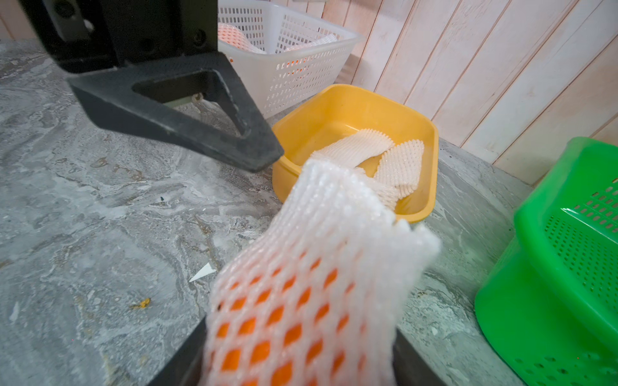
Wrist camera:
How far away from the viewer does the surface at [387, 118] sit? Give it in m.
0.350 metres.
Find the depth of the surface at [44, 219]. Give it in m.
0.181 metres.
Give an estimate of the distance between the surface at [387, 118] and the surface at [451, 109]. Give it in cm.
21.7 centimetres.
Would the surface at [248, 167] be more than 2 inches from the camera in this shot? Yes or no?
Yes.
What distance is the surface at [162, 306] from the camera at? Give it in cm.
15.5 centimetres.
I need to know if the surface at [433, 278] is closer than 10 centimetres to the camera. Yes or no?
No.
